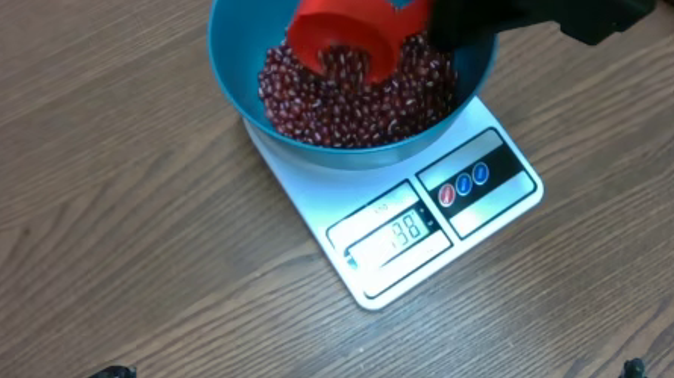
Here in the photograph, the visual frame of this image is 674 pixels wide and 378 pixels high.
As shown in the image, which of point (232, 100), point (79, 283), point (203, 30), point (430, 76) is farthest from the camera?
point (203, 30)

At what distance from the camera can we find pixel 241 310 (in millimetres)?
335

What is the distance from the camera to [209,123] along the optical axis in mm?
394

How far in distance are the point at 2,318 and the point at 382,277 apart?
0.862 ft

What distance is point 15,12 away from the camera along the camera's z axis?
0.455 meters

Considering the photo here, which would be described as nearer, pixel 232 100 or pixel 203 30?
pixel 232 100

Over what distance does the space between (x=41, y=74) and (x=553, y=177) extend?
0.413 meters

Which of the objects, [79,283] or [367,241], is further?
[79,283]

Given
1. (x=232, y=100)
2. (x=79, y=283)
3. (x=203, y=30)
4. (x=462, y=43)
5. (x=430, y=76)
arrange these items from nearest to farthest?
1. (x=462, y=43)
2. (x=232, y=100)
3. (x=430, y=76)
4. (x=79, y=283)
5. (x=203, y=30)

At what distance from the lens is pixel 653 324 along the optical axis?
0.303 meters

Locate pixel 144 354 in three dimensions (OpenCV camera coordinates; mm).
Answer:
(-127, 111, 331)

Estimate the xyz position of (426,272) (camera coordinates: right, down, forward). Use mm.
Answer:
(59, 55, 318)

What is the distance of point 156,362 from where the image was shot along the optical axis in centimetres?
32.8

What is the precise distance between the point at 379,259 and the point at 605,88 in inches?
8.89

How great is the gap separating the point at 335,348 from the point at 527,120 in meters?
0.221

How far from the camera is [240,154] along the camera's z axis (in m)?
0.380

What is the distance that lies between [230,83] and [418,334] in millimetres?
196

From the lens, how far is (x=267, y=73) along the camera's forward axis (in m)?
0.348

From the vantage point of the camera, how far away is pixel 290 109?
33.2 cm

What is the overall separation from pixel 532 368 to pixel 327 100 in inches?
8.63

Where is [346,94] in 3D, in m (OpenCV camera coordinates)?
(0.007, -0.061, 0.324)

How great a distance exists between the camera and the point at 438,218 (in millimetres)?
328

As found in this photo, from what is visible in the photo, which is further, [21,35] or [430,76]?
[21,35]
